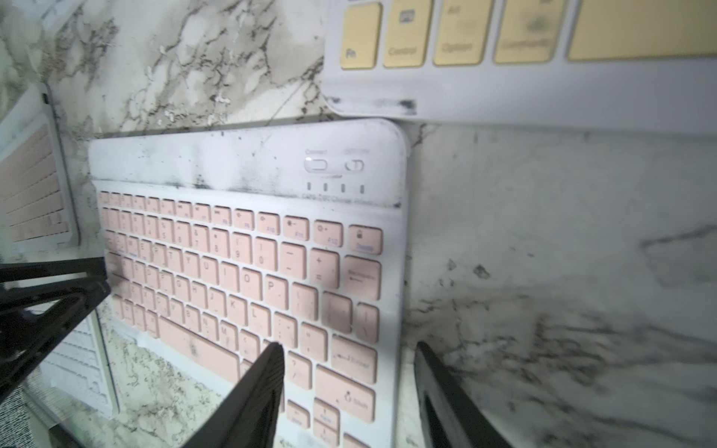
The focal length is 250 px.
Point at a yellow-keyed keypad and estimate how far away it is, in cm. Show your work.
Position in the image: (461, 47)
Edge pixels: (439, 28), (486, 36)
Apparent size = sqrt((486 - 439)**2 + (36 - 28)**2) = 48 px
Real size ~ 1.4 cm
Depth = focal length * real size / apparent size = 250 * 1.4 / 48 = 7.3 cm
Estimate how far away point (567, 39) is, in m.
0.065
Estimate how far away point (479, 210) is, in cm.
8.0
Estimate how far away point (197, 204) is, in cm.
14.1
